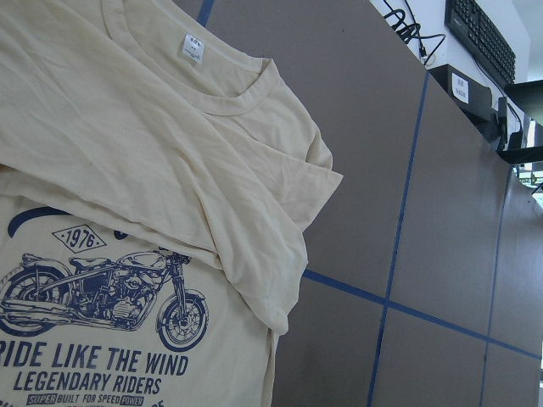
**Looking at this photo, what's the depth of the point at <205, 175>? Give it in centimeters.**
Around 37.7 centimeters.

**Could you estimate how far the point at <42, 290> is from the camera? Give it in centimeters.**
Around 28.5 centimeters.

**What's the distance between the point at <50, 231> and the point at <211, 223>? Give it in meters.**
Around 0.137 meters.

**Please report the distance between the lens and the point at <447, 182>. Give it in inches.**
Around 28.4 inches.

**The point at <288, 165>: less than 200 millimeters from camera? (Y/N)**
N.

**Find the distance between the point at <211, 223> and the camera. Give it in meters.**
Around 0.377 meters.

